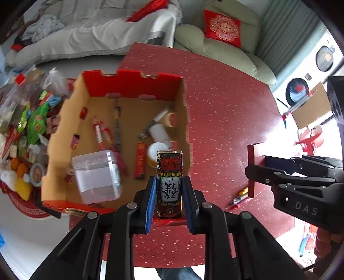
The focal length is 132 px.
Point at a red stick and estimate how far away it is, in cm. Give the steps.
Location: (140, 160)
Edge pixels: (139, 179), (142, 142)
Size in pixels = sqrt((142 - 139)^2 + (179 - 142)^2) = 37 px
Real size: about 7.4 cm
Distance from the camera = focal length * real size / size in pixels = 132 * 7.4 / 37 = 26.4 cm
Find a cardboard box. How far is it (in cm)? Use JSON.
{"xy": [185, 129], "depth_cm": 24.8}
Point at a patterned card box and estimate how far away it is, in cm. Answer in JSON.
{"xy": [169, 183], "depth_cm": 11.1}
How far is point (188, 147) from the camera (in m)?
0.223
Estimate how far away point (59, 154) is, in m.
0.173
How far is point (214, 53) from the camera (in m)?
0.734
